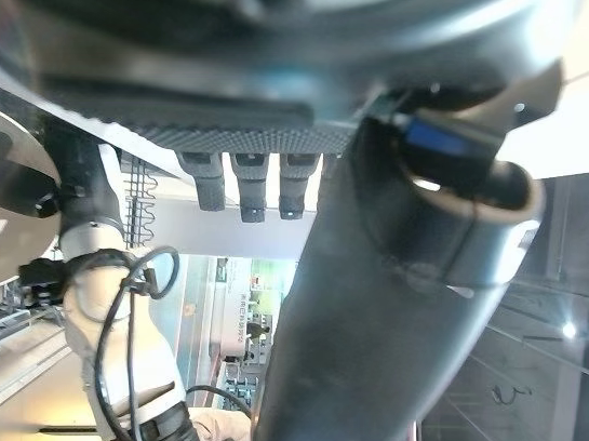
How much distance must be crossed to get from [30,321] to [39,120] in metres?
0.351

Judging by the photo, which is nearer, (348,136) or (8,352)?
(348,136)

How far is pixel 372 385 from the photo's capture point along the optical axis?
69 millimetres

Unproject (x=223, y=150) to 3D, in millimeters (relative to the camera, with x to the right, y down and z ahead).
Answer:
(-20, -19, 93)

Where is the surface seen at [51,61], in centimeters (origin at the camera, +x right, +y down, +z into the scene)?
(-3.6, -2.3, 5.0)

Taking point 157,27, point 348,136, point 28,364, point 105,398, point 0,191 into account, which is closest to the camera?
point 157,27

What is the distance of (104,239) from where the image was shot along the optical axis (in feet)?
1.160

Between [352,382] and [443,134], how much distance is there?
0.172ft

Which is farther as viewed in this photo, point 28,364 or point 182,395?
point 28,364

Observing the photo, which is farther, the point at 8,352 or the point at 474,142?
the point at 8,352

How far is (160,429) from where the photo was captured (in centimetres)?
26.7

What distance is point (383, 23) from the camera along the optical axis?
0.150ft

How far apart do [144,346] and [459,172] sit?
31.6cm

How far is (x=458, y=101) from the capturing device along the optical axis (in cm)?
5.4

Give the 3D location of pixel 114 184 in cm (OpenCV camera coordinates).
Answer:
(-23.2, -4.5, 42.5)

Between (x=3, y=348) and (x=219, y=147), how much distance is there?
0.611 meters

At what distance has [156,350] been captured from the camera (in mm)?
299

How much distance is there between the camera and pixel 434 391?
0.069m

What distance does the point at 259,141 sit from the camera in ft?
0.265

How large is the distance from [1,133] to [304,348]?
0.445 meters

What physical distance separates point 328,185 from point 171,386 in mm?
304

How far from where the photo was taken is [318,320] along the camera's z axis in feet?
0.216

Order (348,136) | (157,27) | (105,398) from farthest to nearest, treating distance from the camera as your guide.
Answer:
(105,398)
(348,136)
(157,27)
